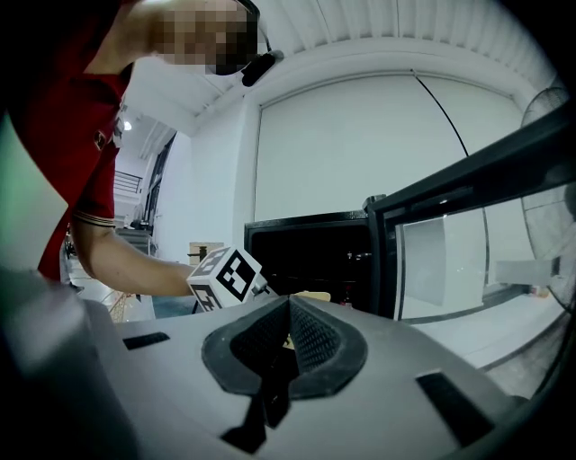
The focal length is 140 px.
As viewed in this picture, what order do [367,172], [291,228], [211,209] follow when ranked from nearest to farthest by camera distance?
[291,228] < [367,172] < [211,209]

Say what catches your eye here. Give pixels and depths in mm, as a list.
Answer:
- fridge (310, 252): 389 mm

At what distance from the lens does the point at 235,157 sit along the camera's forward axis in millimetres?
1147

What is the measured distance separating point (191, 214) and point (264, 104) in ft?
5.345

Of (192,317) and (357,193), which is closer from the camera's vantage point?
(192,317)

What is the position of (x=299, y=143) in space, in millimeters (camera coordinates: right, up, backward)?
(85, 747, -1098)

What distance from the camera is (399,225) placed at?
17.9cm

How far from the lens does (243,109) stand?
1249 millimetres

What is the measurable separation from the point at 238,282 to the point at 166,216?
2601mm

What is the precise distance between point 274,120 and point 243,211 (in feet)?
3.532

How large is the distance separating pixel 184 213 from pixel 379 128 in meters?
2.210

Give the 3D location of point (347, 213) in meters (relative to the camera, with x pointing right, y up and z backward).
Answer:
(0.128, 0.030, -0.286)

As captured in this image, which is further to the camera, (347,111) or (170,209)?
(170,209)

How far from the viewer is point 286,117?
1211mm

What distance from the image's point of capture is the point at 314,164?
1011 mm

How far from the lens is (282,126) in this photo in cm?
122.0

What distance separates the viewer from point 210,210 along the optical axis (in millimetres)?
1206

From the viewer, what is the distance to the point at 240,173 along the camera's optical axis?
1137 mm
